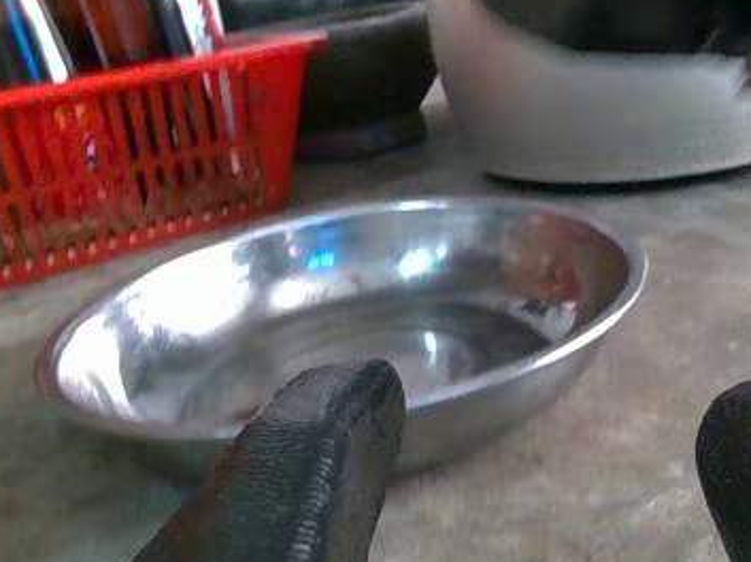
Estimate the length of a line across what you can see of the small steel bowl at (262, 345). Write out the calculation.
Actual size ~ 14.3 cm
Endpoints: (42, 359), (615, 323)
Size in pixels = sqrt((615 - 42)**2 + (359 - 323)**2) = 574 px
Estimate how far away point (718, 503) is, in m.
0.10
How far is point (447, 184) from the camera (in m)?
0.46
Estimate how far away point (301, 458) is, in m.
0.07
